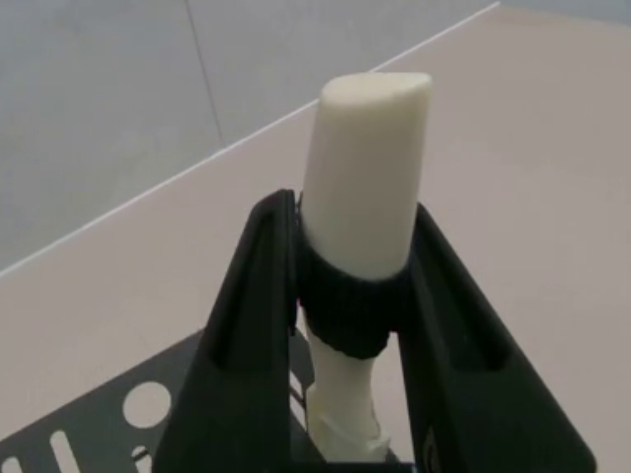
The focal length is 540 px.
Work out which of the surface at (224, 15) and the surface at (521, 409) is closer to the camera.

The surface at (521, 409) is closest.

Quick one: depth of the surface at (475, 340)?

Depth: 8.1 centimeters.

Now find how far the surface at (205, 32) is from the surface at (376, 193).

I get 49.0 centimeters.

Measure how far the surface at (261, 312) and the surface at (262, 266) are from each other.

Close to 1.2 centimeters.

For this image, determine the depth of the surface at (205, 32).

Roughly 52.2 centimeters.

